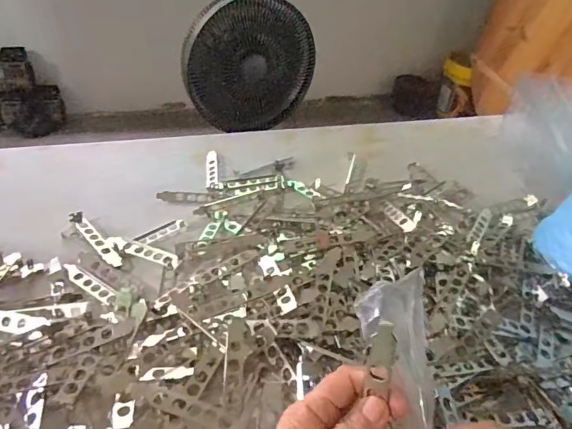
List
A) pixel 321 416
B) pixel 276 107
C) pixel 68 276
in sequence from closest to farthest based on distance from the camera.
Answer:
pixel 321 416
pixel 68 276
pixel 276 107

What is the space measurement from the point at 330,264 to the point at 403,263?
0.097m

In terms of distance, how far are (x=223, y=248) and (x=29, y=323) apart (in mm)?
245

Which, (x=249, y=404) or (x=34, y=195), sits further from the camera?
(x=34, y=195)

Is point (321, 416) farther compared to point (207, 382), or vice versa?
point (207, 382)

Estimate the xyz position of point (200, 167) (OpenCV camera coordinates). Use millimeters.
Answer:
(-149, -82, 785)

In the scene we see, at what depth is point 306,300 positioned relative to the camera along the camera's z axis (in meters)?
0.525

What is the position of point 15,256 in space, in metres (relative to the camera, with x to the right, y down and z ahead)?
(-0.354, 0.055, 0.591)

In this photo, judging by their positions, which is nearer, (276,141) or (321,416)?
(321,416)

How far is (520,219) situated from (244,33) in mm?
774

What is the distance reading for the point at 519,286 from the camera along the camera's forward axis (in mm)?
593

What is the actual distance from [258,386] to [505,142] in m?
0.646

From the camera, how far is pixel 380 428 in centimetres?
30.6

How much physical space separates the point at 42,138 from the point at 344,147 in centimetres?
231.3

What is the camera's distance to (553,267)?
23.57 inches

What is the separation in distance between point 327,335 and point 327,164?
398 millimetres

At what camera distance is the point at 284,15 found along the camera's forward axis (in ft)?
3.700

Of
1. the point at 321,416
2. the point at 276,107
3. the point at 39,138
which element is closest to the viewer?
the point at 321,416

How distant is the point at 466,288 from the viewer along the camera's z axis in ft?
1.870

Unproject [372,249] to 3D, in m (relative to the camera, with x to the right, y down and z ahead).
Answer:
(0.117, 0.048, 0.615)

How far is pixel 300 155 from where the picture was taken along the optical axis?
33.73 inches

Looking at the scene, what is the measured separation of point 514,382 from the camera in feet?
1.595

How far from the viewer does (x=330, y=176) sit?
790mm
